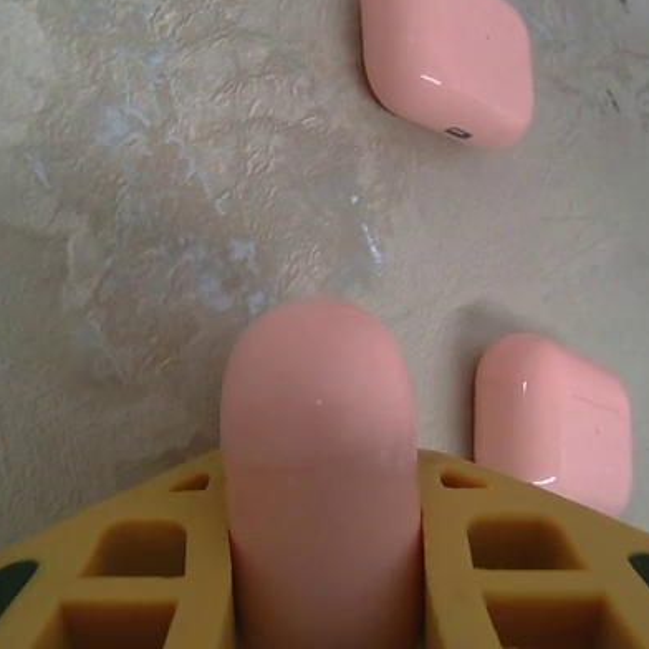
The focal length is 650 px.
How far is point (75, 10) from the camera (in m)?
0.11
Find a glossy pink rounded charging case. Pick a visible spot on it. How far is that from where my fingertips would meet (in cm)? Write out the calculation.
Where the fingertips would meet: at (326, 483), depth ≈ 9.4 cm
Glossy pink rounded charging case: at (318, 408), depth ≈ 6.4 cm
Forward = object depth − fingertip depth = 6.4 − 9.4 = -3.0 cm
Right of the fingertips ≈ -0.1 cm
Down from the fingertips ≈ -1.8 cm
Distance = √(forward² + right² + down²) = √((-3.0)² + (-0.1)² + (-1.8)²) = 3.5 cm
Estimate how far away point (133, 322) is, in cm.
10.6
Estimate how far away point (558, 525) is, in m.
0.07
